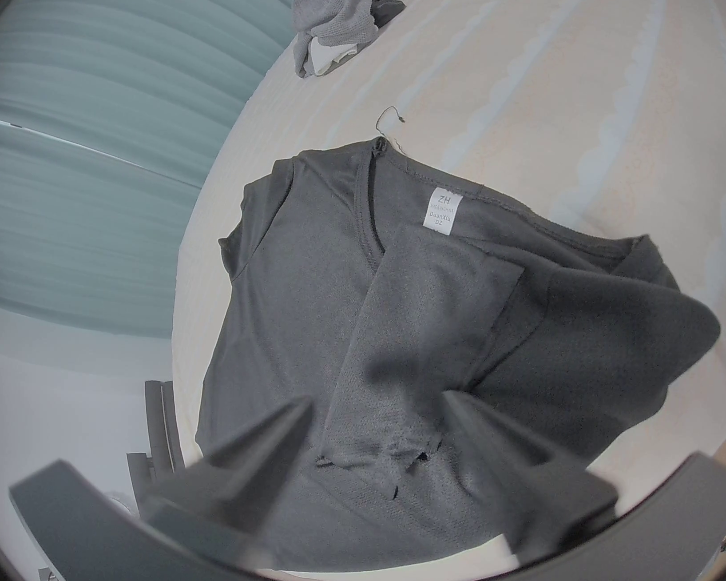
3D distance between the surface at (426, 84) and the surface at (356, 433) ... 26.3cm.
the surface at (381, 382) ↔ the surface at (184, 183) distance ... 171.9cm.
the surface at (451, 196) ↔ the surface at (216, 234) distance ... 54.5cm.
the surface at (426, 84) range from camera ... 14.7cm.
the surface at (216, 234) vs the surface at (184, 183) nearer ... The surface at (216, 234).
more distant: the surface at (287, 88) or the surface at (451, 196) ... The surface at (287, 88).
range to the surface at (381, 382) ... 11.9cm.
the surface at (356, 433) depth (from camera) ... 11.9cm.
